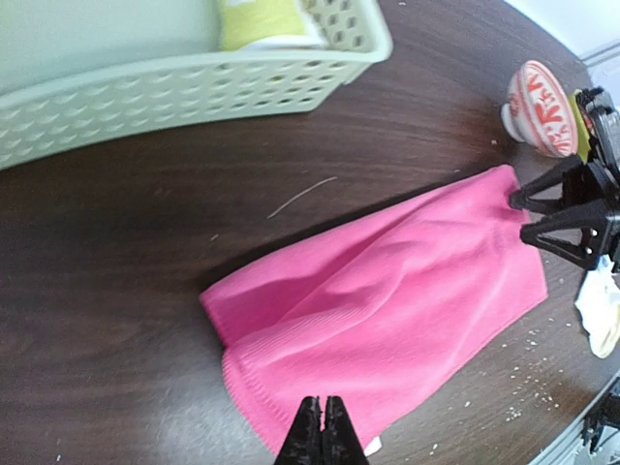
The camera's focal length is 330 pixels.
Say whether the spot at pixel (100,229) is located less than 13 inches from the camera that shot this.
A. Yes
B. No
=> A
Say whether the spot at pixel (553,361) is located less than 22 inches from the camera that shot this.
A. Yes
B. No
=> A
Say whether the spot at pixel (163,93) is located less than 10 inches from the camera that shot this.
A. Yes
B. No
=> A
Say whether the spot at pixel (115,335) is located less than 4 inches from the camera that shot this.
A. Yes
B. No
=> B
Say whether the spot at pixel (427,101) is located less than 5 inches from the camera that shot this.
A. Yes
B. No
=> B
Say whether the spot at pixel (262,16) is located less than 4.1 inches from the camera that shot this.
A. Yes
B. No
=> B
